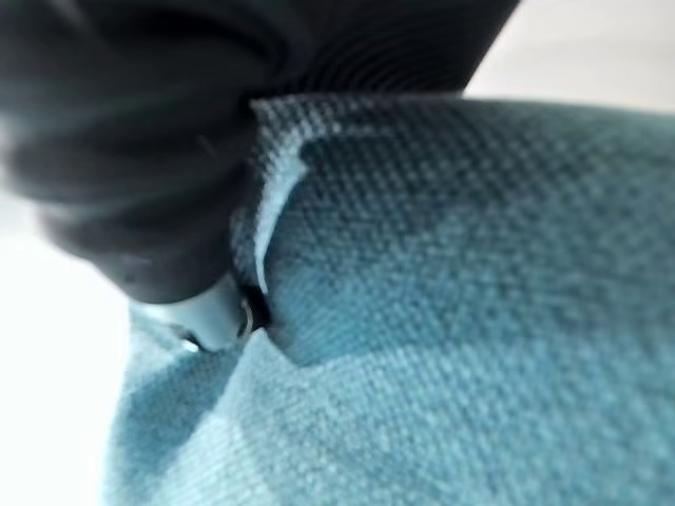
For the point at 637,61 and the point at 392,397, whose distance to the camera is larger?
The point at 637,61.
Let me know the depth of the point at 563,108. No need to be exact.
Approximately 2 inches.
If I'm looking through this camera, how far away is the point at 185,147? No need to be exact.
Approximately 2 inches.
